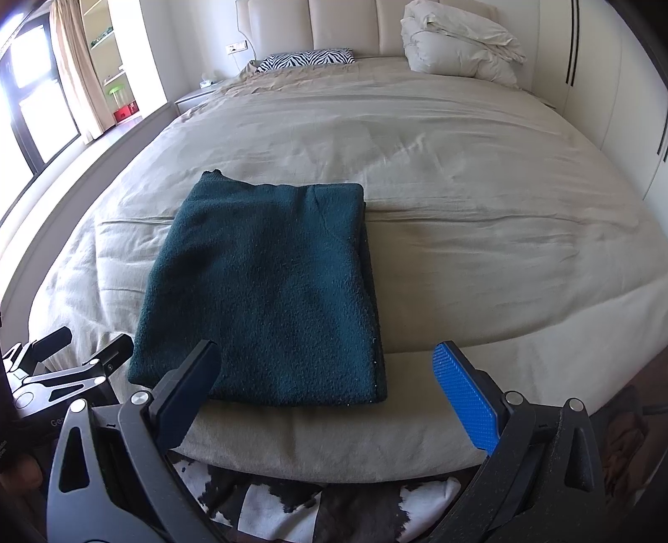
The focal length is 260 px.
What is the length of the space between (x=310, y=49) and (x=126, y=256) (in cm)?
190.9

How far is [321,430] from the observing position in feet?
0.599

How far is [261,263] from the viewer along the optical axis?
244 millimetres

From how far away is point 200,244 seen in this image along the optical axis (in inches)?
9.95

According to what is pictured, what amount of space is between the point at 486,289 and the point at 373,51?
1.916 meters

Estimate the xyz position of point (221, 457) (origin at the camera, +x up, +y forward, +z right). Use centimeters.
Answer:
(-16.7, 17.1, -9.9)

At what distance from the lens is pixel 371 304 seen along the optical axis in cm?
20.3

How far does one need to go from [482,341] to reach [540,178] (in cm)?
41.7

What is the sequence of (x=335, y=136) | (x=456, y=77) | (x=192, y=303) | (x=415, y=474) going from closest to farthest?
(x=415, y=474)
(x=192, y=303)
(x=335, y=136)
(x=456, y=77)

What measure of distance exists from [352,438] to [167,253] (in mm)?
259

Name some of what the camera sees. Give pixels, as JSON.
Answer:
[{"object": "black-and-white cowhide rug", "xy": [316, 505]}]

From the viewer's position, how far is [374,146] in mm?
457

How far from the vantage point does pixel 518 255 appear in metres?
0.276

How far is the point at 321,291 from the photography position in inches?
8.72

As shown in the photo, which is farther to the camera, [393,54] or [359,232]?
[393,54]

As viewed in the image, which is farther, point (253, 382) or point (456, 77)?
point (456, 77)

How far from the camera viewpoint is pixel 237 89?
952mm

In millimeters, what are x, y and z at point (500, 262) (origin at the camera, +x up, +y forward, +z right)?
(11, 273, 206)
